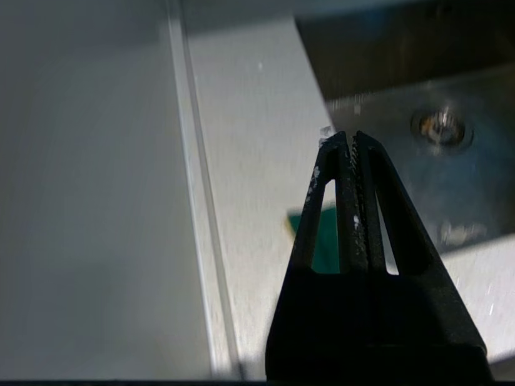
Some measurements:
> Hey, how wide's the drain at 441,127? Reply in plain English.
The drain at 441,127 is approximately 0.118 m in width.
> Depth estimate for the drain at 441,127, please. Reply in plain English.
Relative to the camera, the drain at 441,127 sits at a depth of 0.772 m.
